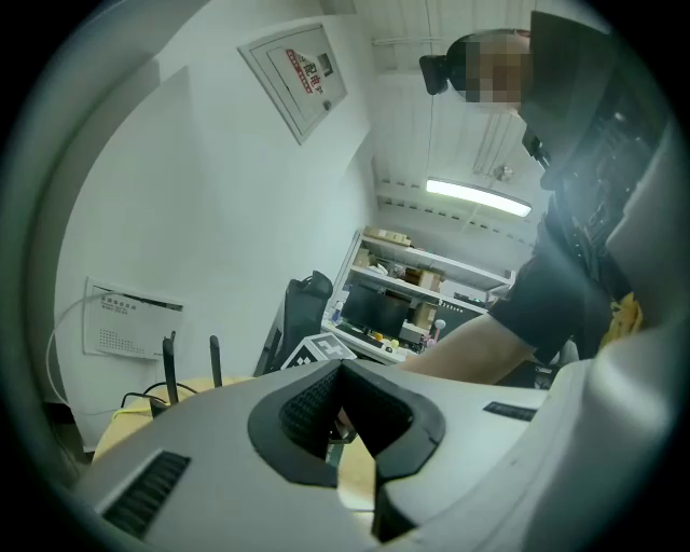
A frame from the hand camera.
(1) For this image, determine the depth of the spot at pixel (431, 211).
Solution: Around 2448 mm.
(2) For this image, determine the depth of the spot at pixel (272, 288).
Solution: Around 782 mm.
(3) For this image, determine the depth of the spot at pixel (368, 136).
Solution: Around 1524 mm.
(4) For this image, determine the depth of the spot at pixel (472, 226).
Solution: Around 2196 mm.
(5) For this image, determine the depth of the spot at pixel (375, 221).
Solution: Around 2745 mm.
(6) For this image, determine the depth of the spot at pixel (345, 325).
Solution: Around 1550 mm.
